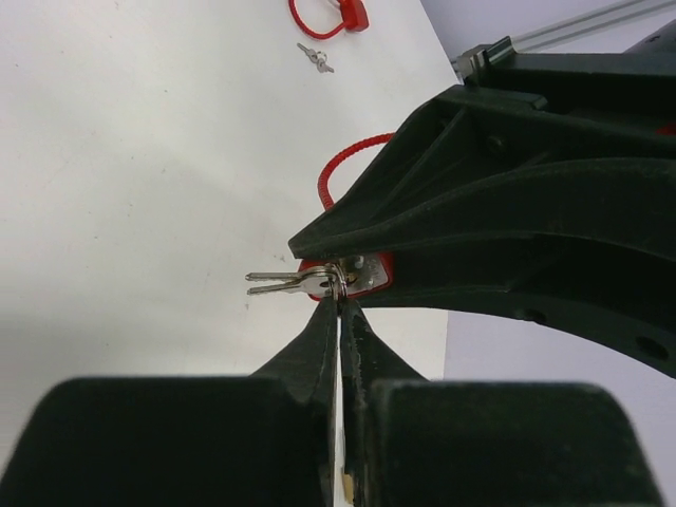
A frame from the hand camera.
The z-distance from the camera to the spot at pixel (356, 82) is 0.52 m.
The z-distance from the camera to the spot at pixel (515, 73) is 0.13 m.
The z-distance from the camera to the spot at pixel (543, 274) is 0.12 m.
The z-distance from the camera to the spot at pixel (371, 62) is 0.56 m.
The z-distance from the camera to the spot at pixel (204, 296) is 0.31 m.
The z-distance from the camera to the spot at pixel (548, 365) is 0.62 m.
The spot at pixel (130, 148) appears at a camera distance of 0.27 m.
